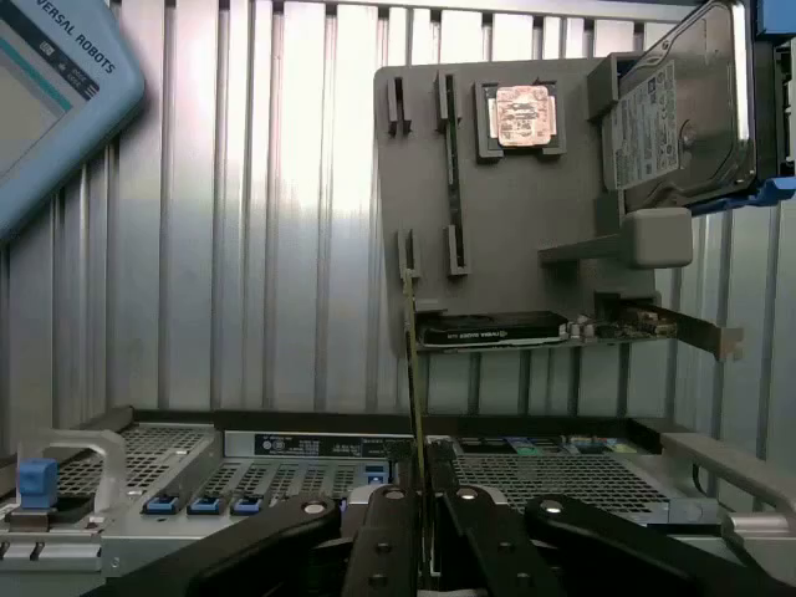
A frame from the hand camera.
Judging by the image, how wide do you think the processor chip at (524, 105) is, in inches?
About 1.5 inches.

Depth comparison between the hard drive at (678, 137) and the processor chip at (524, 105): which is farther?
The processor chip lies farther out.

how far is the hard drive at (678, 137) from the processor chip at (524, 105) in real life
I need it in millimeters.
roughly 116 millimeters

